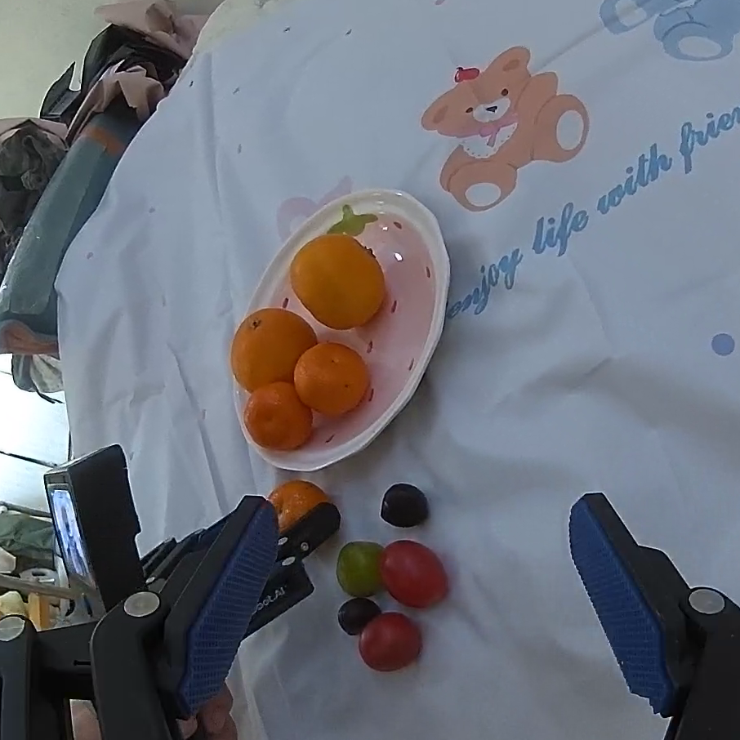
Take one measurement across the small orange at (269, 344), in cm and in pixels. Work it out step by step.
Physical size ≈ 6.1 cm
Edge pixels: (243, 387), (291, 312)
Size in the image = sqrt((291 - 243)^2 + (387 - 312)^2) = 89 px
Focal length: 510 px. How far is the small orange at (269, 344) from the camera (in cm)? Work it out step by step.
Depth = focal length * physical size / size in the image = 510 * 6.1 / 89 = 35.0 cm
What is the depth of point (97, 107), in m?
0.71
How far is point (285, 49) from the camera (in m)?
0.54
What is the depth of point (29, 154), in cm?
62.1
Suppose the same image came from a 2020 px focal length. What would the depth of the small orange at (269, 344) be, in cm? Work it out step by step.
Depth = focal length * physical size / size in the image = 2020 * 6.1 / 89 = 138.4 cm
